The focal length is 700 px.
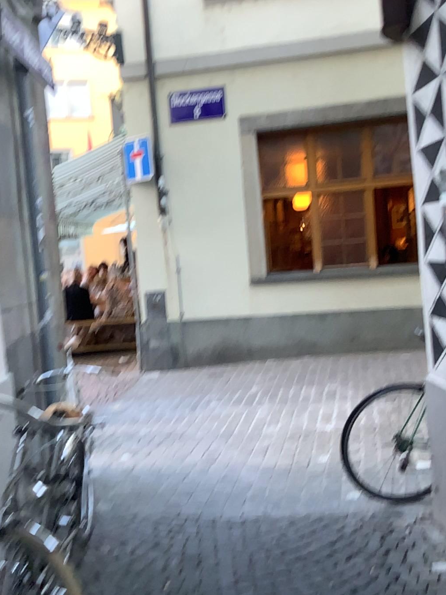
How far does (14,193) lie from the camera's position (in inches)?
161

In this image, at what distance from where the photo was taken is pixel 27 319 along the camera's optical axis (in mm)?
4181

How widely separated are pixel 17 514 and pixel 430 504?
8.22 ft

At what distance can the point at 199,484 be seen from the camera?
451 cm

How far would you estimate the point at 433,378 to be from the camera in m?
3.23

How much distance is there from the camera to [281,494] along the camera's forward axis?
421cm

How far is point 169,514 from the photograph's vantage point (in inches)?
157

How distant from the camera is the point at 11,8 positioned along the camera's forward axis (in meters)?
4.17

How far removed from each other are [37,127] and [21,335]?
4.65ft

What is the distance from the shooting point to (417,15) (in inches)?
124

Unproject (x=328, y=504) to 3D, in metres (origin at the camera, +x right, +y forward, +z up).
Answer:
(0.59, 3.98, -1.15)

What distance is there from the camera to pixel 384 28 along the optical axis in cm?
328

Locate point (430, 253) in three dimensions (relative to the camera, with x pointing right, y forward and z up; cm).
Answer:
(93, 317, 20)

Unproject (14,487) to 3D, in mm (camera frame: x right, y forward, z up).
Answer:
(-576, 1937, -525)
